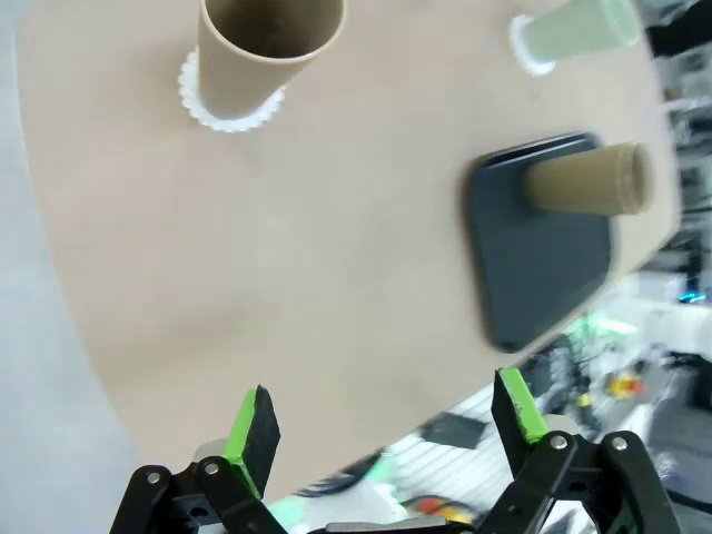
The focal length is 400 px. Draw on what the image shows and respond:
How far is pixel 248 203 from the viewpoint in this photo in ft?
1.151

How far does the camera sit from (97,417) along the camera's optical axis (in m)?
0.821

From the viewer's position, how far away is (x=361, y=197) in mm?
400

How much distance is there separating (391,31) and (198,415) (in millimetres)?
451

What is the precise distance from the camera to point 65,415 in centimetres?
77.8

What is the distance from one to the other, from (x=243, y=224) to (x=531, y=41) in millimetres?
462

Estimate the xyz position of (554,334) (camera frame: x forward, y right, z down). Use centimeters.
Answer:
(56.4, 30.2, 9.9)

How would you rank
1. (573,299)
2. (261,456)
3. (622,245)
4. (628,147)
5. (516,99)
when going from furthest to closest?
(622,245) > (573,299) > (516,99) > (628,147) > (261,456)

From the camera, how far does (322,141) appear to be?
0.375 m

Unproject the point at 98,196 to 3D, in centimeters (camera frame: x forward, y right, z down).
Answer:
(28.8, -22.2, -6.3)

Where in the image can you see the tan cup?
[269,46]

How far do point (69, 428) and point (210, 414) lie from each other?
79.1 centimetres

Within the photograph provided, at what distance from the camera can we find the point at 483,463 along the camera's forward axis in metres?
0.747

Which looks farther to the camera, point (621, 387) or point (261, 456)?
point (621, 387)

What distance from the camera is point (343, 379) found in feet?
1.354

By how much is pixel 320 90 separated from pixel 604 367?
0.959 metres

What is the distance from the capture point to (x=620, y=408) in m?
1.024

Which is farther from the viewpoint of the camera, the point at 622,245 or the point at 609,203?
the point at 622,245
